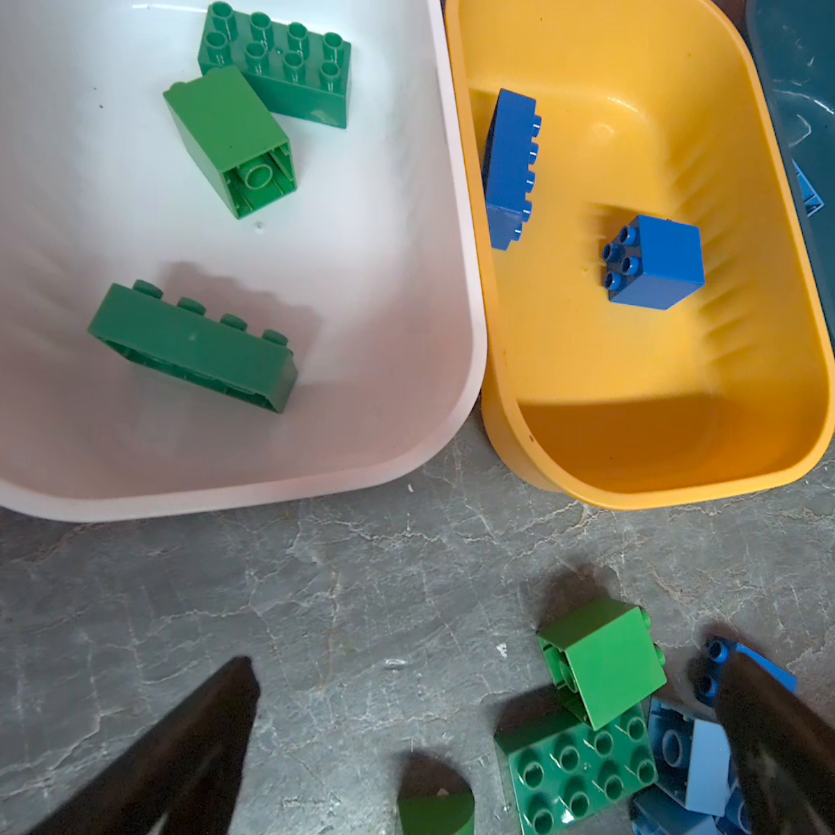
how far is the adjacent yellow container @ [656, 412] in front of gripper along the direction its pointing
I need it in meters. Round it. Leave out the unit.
0.17
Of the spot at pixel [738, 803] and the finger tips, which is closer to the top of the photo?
the finger tips
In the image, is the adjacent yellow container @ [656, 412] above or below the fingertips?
above
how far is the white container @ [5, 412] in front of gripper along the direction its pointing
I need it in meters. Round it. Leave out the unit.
0.07
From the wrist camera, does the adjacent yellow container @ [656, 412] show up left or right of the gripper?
right
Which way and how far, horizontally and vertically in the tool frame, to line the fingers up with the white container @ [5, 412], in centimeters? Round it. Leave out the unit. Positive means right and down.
-15, -2
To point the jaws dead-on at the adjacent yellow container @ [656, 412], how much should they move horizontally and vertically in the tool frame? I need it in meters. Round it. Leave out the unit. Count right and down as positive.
0.10, 0.03
